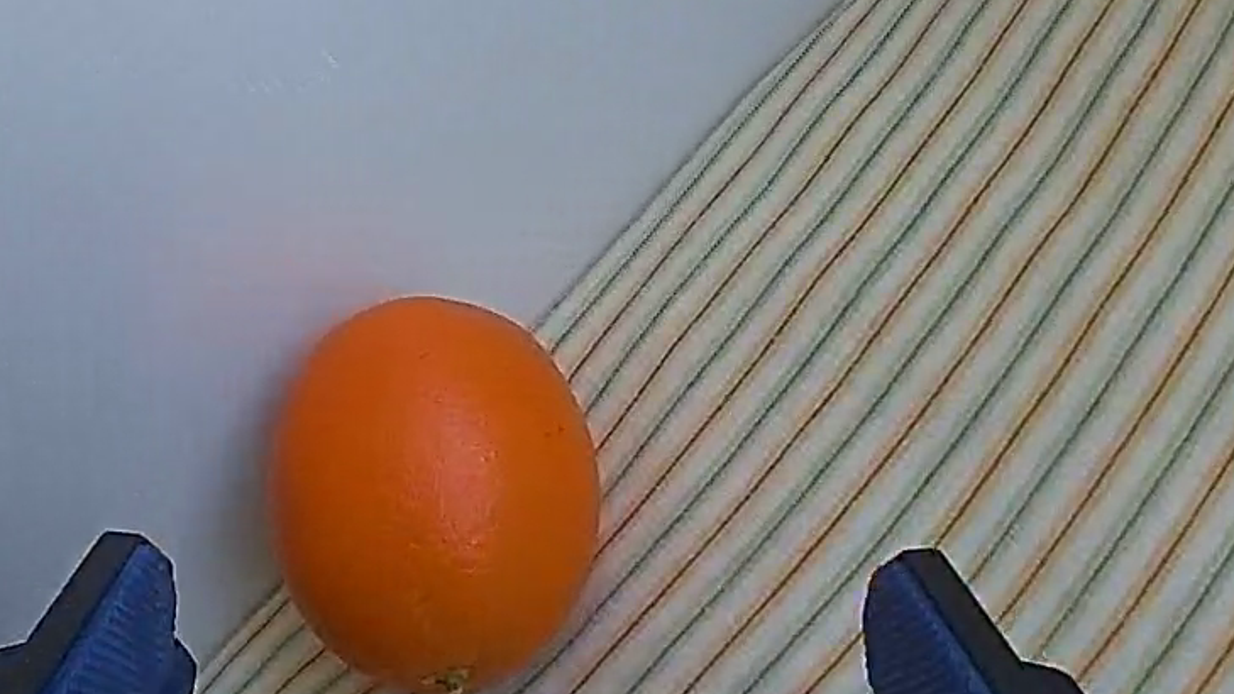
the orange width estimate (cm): 6
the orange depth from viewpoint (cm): 17
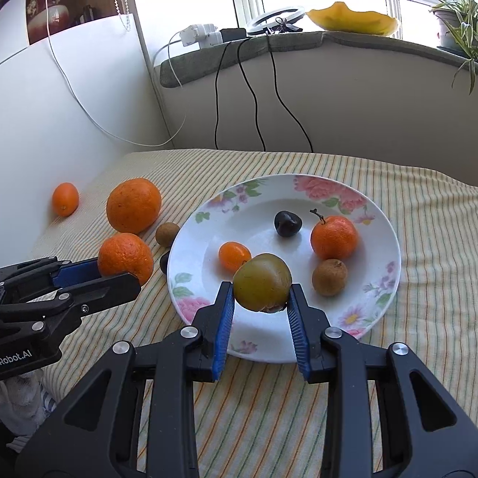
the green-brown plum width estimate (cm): 3
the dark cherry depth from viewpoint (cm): 19
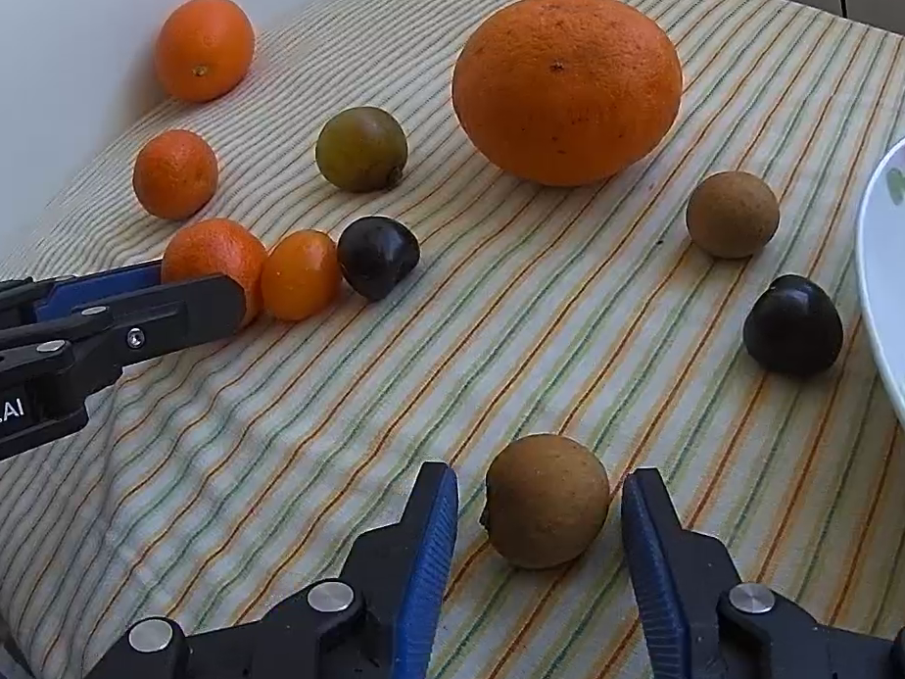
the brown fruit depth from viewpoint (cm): 11
